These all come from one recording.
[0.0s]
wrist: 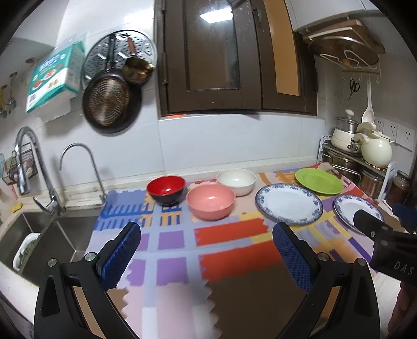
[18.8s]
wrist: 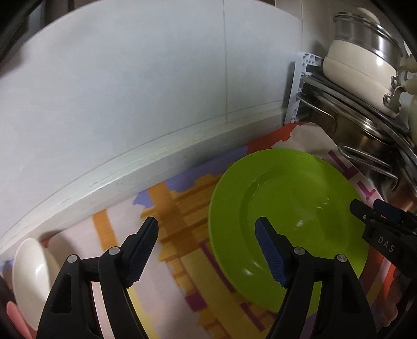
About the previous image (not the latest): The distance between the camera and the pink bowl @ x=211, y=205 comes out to 43cm.
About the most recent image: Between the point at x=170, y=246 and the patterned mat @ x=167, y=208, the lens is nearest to the point at x=170, y=246.
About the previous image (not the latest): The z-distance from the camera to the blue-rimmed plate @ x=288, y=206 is 41cm.
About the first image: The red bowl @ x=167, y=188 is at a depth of 49cm.
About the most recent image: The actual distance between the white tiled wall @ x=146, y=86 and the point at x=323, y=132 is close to 25cm.
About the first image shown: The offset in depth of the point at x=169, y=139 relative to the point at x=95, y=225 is 14cm.
